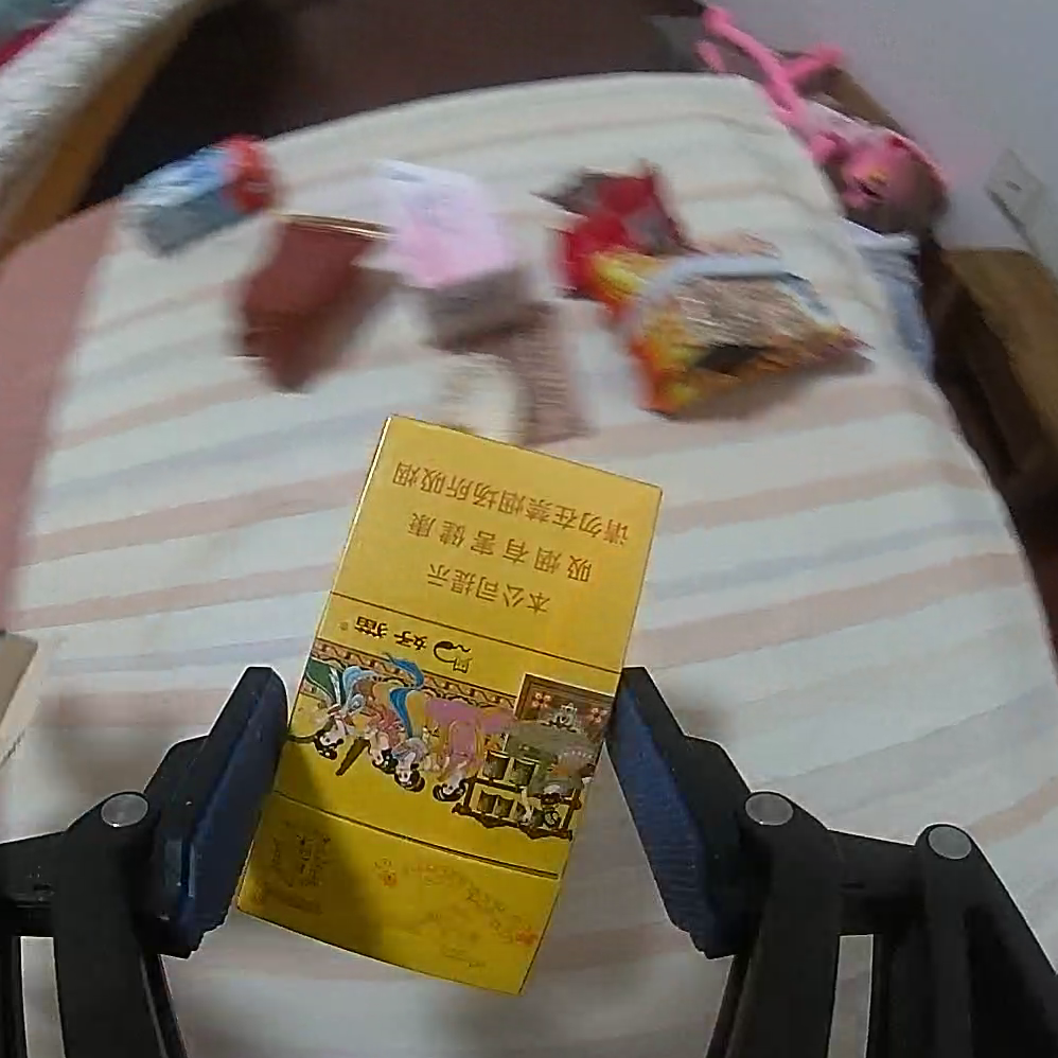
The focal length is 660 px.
Moving the striped bed cover at <841, 617> away from the photo's centre by pulling: which side is the puller on, left or right?
right
Trimming one side off the image so that the striped bed cover at <841, 617> stays in, which side goes, the right or left?
left
